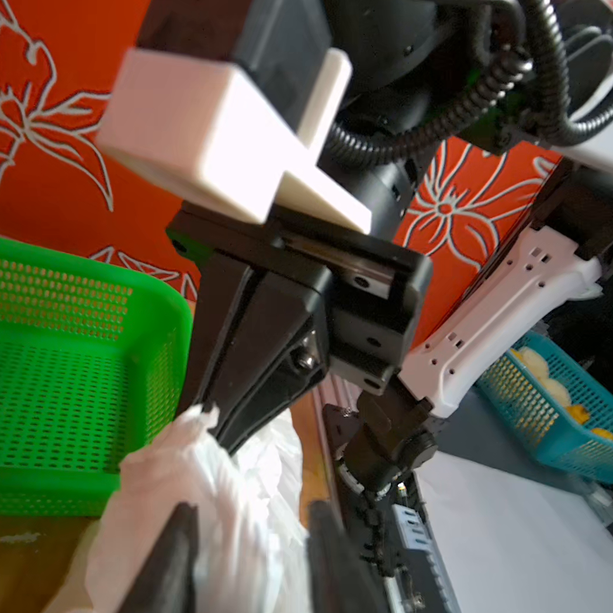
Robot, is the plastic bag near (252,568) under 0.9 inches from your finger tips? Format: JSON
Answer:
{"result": true}
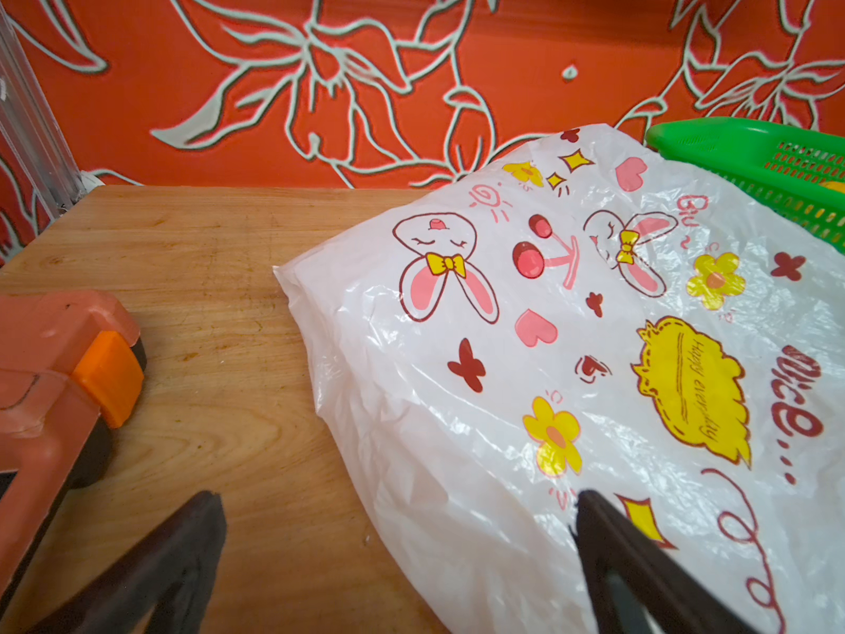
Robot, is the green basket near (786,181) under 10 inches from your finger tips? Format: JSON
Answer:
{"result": false}
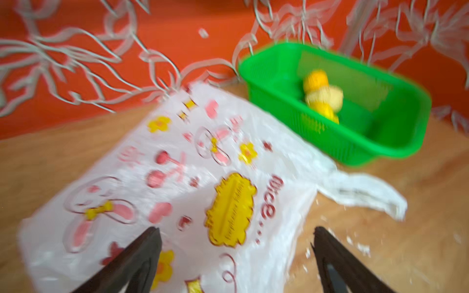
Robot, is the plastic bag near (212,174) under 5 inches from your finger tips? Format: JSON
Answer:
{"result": false}
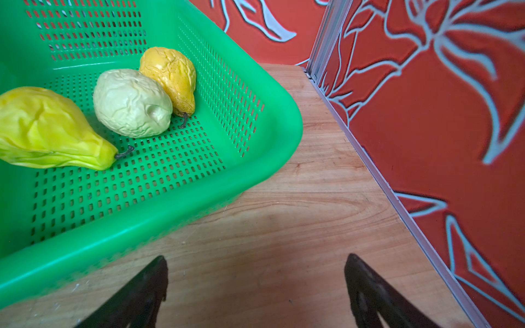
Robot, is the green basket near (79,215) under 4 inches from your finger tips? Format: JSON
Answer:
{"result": false}
